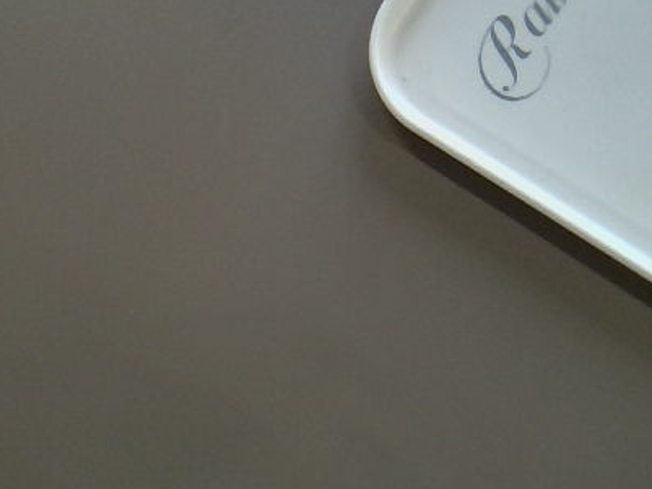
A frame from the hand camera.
<question>Find the depth of the spot at pixel <563, 80>. I need it in inches. A rough figure will do. Answer in JSON.</question>
<answer>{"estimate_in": 11}</answer>
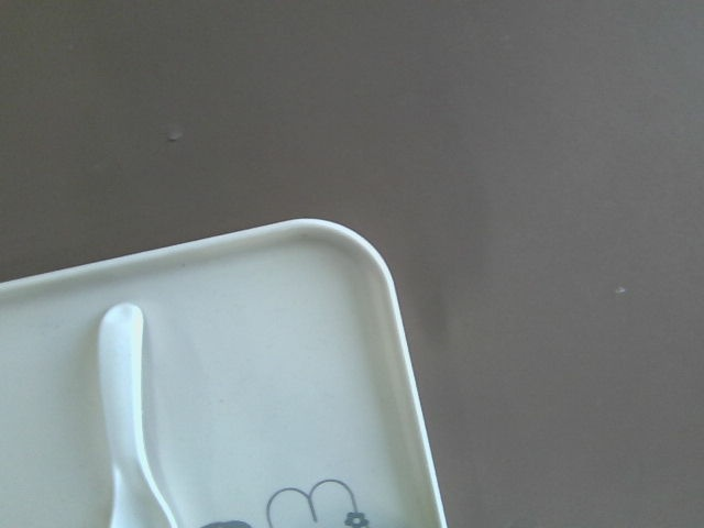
<question>Find the depth of the spot at pixel <155, 345>. I need it in inches. A rough figure will do. Answer in JSON.</question>
<answer>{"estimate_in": 9}</answer>
